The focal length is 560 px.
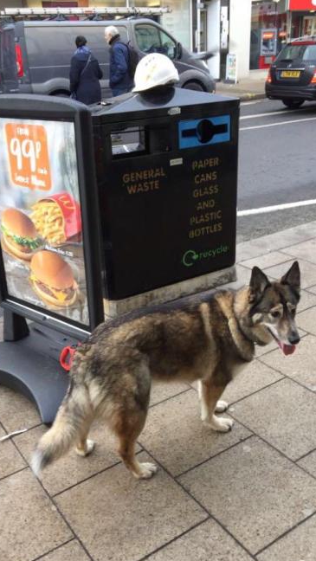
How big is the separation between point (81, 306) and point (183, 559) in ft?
4.97

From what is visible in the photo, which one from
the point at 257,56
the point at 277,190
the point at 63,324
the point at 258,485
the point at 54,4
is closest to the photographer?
the point at 258,485

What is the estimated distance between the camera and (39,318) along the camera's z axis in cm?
363

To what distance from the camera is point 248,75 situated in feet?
76.5

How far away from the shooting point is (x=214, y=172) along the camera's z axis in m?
4.00

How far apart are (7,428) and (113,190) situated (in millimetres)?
1624

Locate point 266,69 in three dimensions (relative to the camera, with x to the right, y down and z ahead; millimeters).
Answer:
(4716, -9180, 24840)

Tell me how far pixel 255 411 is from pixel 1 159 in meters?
2.24

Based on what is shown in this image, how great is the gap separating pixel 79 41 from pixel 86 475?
9.95 m

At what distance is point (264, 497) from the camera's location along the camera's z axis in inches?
113

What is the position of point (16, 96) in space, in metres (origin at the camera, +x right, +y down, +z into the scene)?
(-0.79, -1.02, 3.15)

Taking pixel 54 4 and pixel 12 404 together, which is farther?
pixel 54 4

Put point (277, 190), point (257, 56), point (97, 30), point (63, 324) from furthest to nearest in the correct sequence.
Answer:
point (257, 56) > point (97, 30) > point (277, 190) > point (63, 324)

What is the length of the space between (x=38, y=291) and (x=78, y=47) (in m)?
9.05

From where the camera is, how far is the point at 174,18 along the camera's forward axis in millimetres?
21473

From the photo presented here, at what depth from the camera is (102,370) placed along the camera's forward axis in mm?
2748

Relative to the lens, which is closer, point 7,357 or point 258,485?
point 258,485

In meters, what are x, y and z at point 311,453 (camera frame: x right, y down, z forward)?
(0.87, 0.98, 3.15)

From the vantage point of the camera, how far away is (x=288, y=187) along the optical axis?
336 inches

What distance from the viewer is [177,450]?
3.25 meters

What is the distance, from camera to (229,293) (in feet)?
10.6

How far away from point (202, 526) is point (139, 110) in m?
2.41

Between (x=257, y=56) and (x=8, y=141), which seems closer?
(x=8, y=141)
